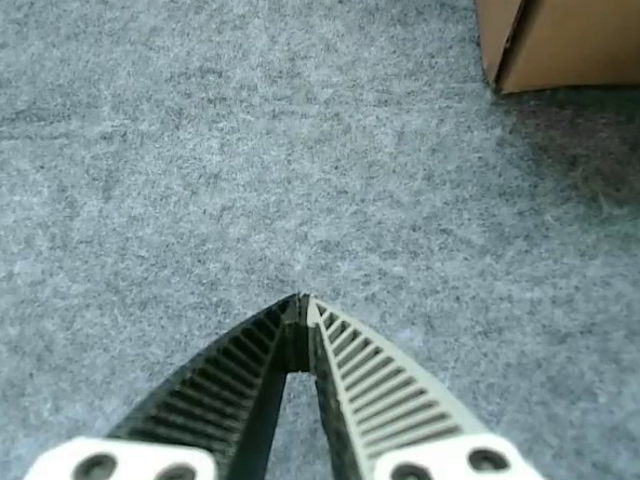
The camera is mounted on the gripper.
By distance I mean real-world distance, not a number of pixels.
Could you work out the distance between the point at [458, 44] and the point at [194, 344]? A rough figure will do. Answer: approximately 12 centimetres
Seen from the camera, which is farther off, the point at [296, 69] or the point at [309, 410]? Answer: the point at [296, 69]
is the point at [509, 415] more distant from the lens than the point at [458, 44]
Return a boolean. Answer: false
